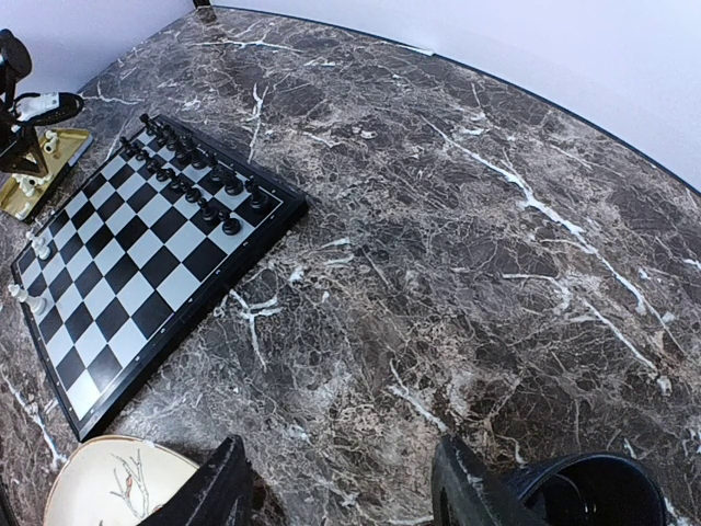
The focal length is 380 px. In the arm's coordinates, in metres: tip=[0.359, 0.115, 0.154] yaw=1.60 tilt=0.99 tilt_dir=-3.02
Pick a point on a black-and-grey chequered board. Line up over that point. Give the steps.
Black-and-grey chequered board: pixel (135, 249)
Going straight down, the gripper lands at: (374, 460)
Offset right in the picture ≈ -0.213 m
Offset up in the picture ≈ 0.170 m
Picture right, in the arm's axes = (cos(yaw), sin(yaw)) = (cos(1.60), sin(1.60)) = (-0.029, 1.000)
Picture up, in the arm's axes = (-sin(yaw), cos(yaw)) = (-1.000, -0.029)
Move = offset right × picture right + offset up × picture up = -0.213 × (-0.029, 1.000) + 0.170 × (-1.000, -0.029) = (-0.164, -0.218) m
Goal = tip + move = (0.359, 0.115) + (-0.164, -0.218) = (0.195, -0.103) m
Length of the move = √((-0.164)² + (-0.218)²) = 0.273 m
Lined up to begin with (within 0.02 m)? 0.273 ≥ 0.02, so no
